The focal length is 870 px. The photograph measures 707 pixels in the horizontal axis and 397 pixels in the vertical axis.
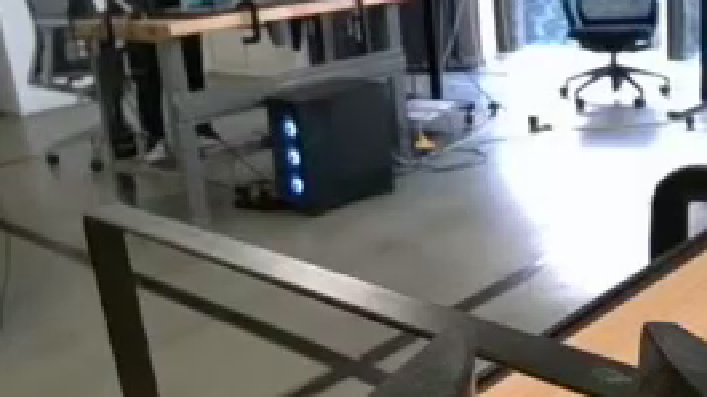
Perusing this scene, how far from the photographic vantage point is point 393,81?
12.141 ft

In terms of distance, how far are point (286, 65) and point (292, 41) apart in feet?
0.731

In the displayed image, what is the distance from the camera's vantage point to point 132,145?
3.827 meters

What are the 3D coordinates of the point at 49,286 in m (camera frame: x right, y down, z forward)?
(-1.035, 0.306, 3.150)

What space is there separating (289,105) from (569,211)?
1.155 metres

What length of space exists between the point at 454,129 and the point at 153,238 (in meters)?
4.113

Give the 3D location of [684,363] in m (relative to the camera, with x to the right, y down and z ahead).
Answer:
(0.035, 0.017, 0.087)

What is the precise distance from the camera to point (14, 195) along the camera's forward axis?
14.076 feet

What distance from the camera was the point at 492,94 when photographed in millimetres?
4988

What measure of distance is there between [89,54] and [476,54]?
2.486m

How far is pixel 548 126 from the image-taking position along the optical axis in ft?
14.758

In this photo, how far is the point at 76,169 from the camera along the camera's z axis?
4.584 m

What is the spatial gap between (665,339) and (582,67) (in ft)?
17.434

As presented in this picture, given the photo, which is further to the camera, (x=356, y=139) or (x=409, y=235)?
(x=356, y=139)

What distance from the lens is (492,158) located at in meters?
4.020

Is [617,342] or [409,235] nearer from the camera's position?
[617,342]

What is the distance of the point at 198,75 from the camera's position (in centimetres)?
341.9

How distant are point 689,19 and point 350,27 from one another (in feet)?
6.736

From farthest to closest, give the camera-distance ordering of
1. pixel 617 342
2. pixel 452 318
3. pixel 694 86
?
pixel 694 86 → pixel 617 342 → pixel 452 318

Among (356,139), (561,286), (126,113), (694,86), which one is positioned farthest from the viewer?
(694,86)

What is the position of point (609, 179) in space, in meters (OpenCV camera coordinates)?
(1.079, -0.079, 3.528)

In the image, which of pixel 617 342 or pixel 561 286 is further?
pixel 561 286

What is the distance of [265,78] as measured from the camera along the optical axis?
362.1cm
